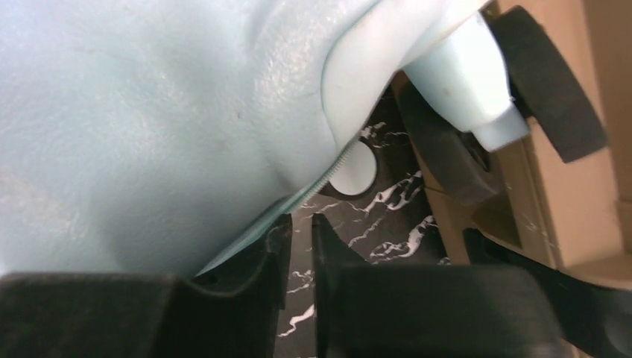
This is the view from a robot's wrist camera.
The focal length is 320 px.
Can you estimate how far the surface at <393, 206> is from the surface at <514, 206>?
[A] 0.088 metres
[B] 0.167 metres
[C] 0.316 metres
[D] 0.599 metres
[B]
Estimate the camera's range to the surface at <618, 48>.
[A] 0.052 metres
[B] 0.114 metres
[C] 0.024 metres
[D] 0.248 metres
[B]
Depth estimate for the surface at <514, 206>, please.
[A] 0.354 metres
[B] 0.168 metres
[B]
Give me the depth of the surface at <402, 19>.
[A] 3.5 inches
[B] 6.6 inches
[A]
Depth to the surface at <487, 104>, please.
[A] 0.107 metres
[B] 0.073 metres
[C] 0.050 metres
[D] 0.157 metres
[A]
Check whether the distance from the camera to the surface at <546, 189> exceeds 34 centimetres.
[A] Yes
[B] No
[B]
